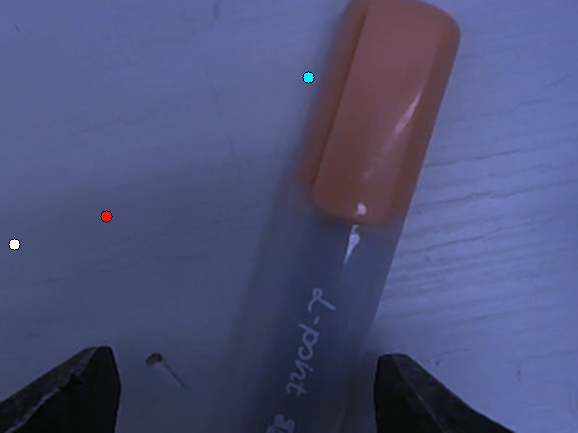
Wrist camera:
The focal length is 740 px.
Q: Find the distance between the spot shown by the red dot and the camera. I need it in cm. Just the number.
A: 15.4
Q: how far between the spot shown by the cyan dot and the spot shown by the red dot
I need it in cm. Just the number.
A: 5.1
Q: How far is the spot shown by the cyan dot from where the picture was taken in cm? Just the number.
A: 15.6
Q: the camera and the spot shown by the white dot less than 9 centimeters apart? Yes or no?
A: No.
